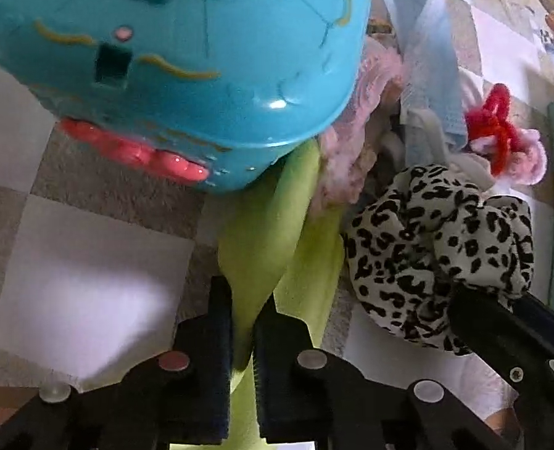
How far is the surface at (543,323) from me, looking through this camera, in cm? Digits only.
10.4
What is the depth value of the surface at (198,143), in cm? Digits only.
6.6
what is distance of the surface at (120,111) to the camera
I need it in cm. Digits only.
6.0
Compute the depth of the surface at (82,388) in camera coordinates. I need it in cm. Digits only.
11.6
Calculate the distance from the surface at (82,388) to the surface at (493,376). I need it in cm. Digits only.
18.7
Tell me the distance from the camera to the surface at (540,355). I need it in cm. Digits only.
9.3
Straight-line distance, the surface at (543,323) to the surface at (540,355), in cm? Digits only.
1.6
